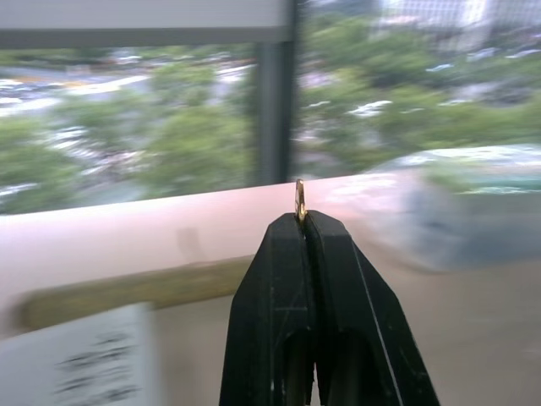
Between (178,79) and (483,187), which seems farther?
(178,79)

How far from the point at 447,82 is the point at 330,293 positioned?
1100mm

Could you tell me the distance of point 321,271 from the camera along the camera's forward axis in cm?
6.9

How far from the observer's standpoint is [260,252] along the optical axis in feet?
0.25

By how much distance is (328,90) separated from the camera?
89.4 cm

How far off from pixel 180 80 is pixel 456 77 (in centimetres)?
78.2

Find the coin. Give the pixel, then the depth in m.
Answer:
[300, 202], 0.111 m

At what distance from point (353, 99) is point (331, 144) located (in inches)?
5.41

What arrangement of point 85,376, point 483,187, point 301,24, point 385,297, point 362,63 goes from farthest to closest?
point 362,63 → point 301,24 → point 483,187 → point 85,376 → point 385,297

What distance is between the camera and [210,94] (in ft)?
2.82

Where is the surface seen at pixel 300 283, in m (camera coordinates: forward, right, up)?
(0.066, 0.006, -0.016)

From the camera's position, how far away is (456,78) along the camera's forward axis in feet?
3.16

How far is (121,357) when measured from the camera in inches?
7.02

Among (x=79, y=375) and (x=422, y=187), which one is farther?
(x=422, y=187)

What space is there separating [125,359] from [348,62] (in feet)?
2.89

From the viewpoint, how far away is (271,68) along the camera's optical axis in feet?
2.72

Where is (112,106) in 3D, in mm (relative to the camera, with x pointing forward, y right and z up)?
(837, -398, 247)

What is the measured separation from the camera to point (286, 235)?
0.265 ft
